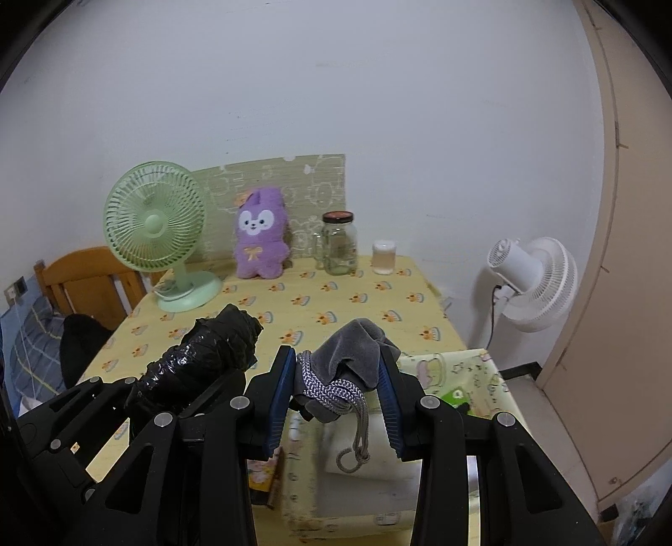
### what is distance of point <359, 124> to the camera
54.5 centimeters.

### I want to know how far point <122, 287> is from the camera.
70.4 centimeters.

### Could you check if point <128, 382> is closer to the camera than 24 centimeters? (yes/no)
Yes.

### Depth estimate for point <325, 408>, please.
10.1 centimeters.

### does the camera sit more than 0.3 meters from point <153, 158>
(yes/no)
Yes.

